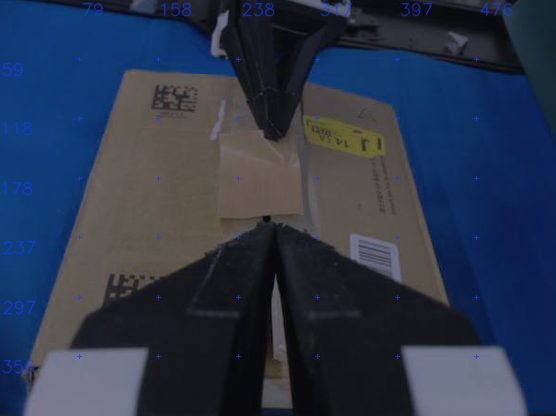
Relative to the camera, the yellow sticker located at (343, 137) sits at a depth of 42.3 cm.
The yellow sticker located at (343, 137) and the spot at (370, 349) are 35.9 cm apart.
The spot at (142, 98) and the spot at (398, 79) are 38.8 cm apart.
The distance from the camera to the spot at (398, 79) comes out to 72.2 cm.
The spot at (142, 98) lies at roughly 42.3 cm from the camera.
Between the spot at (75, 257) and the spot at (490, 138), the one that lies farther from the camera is the spot at (490, 138).
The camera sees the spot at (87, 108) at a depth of 58.6 cm.
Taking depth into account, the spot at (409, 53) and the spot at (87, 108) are 40.9 cm apart.
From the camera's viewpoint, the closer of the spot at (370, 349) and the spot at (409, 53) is the spot at (370, 349).
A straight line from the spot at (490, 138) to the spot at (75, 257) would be 49.1 cm long.
